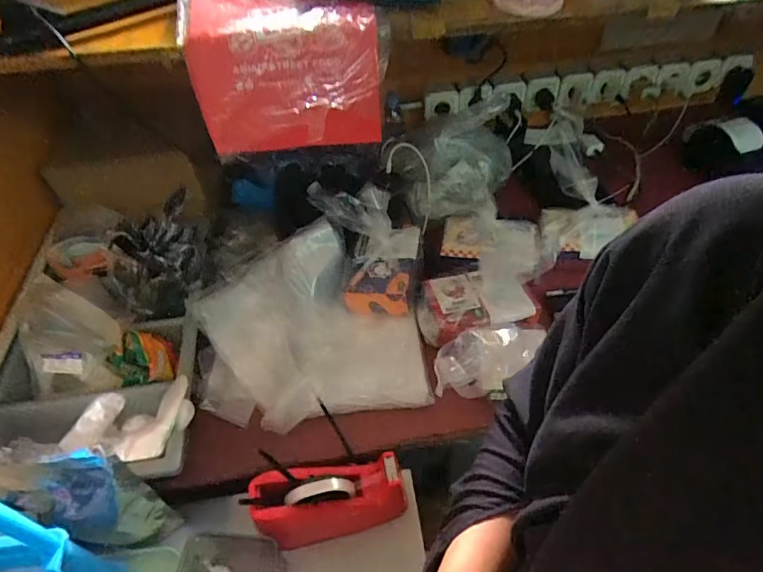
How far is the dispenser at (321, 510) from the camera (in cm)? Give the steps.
Edges: (249, 515), (401, 476)
Actual size ≈ 21.0 cm
Apparent size = √((401 − 249)² + (515 − 476)²) = 157 px
Focal length ≈ 480 px
Depth = focal length × actual size / apparent size = 480 × 21.0 / 157 = 64.2 cm
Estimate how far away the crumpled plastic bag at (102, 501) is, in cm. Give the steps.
Edges: (0, 489), (181, 518)
Actual size ≈ 22.4 cm
Apparent size = √((181 − 0)² + (518 − 489)²) = 183 px
Depth = focal length × actual size / apparent size = 480 × 22.4 / 183 = 58.8 cm
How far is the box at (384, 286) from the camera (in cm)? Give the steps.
Edges: (345, 286), (413, 286)
Actual size ≈ 11.9 cm
Apparent size = 413 − 345 = 68 px
Depth = focal length × actual size / apparent size = 480 × 11.9 / 68 = 84.0 cm
